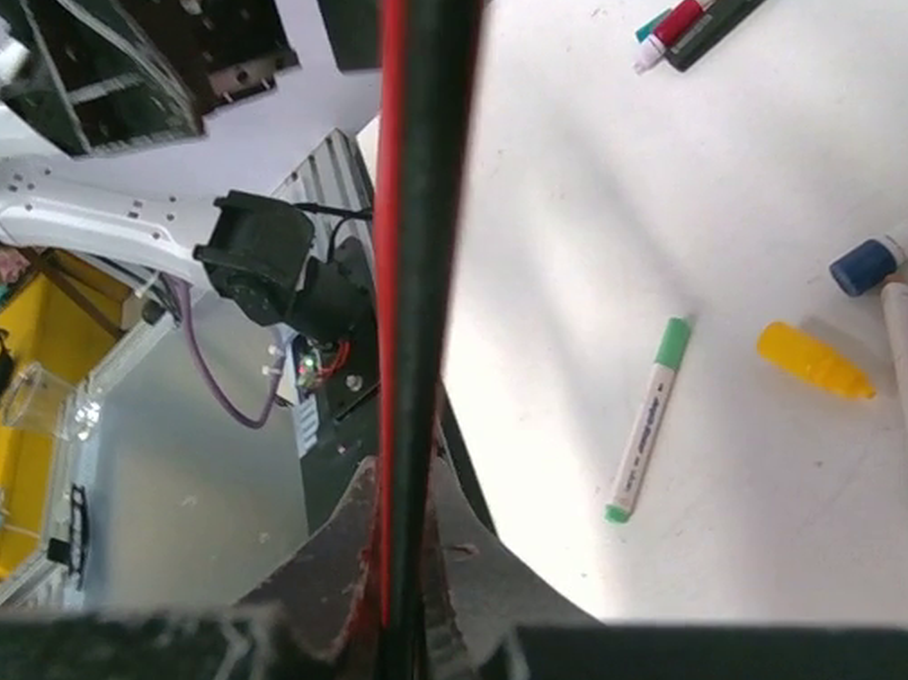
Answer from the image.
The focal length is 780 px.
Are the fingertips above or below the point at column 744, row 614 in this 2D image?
The fingertips appear above the point at column 744, row 614 in the 2D image.
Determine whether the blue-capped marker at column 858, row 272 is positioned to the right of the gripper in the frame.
Yes.
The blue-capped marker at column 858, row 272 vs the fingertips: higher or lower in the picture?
In the picture, the blue-capped marker at column 858, row 272 appears higher than the fingertips.
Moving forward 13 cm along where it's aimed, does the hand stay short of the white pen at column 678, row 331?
Yes.
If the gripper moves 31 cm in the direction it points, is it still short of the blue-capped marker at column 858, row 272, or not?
No.
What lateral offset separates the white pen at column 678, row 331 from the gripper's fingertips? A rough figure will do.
My estimate is 15 cm to the right.
